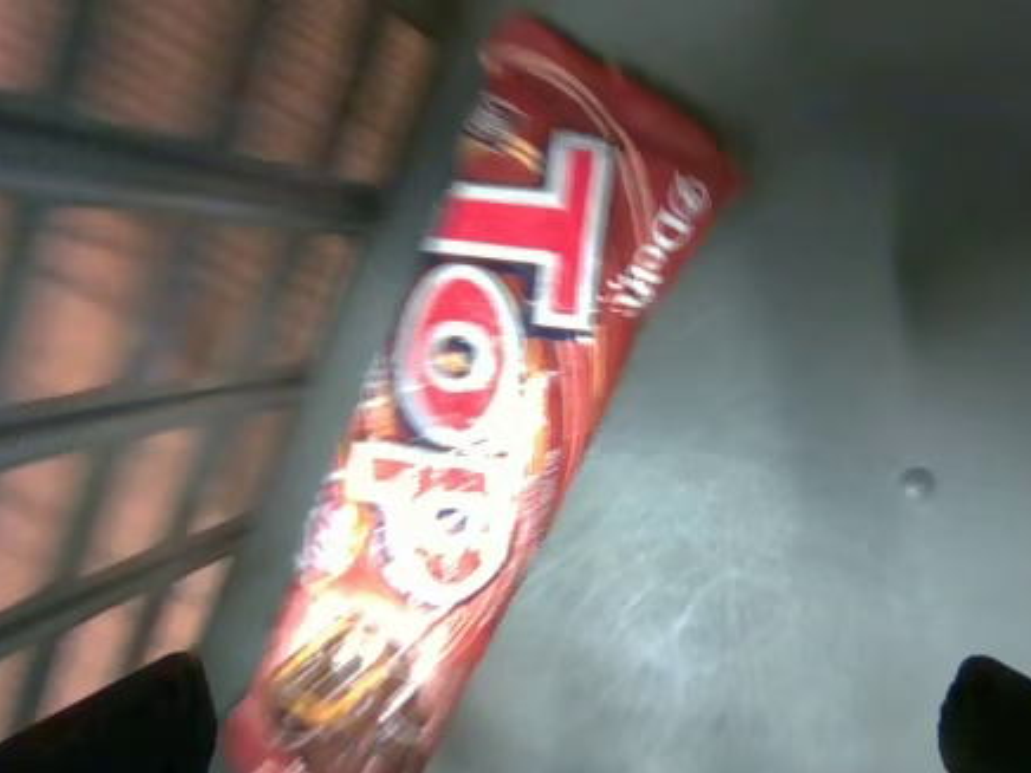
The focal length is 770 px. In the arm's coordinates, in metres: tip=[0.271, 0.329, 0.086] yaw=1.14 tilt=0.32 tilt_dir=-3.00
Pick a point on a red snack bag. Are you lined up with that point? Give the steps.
Red snack bag: at (599, 178)
Where the gripper would land: (623, 525)
Offset right in the image ≈ -0.004 m
Offset up in the image ≈ 0.068 m
Image right, in the arm's axes = (cos(yaw), sin(yaw)) = (cos(1.14), sin(1.14)) = (0.418, 0.909)
Image up, in the arm's axes = (-sin(yaw), cos(yaw)) = (-0.909, 0.418)
Move = offset right * image right + offset up * image up = -0.004 * (0.418, 0.909) + 0.068 * (-0.909, 0.418) = (-0.063, 0.025) m
New position = tip + move = (0.271, 0.329) + (-0.063, 0.025) = (0.208, 0.354) m
Length of the move = sqrt((-0.063)^2 + 0.025^2) = 0.068 m
Lined up (within 0.02 m)? 0.068 >= 0.02, so no
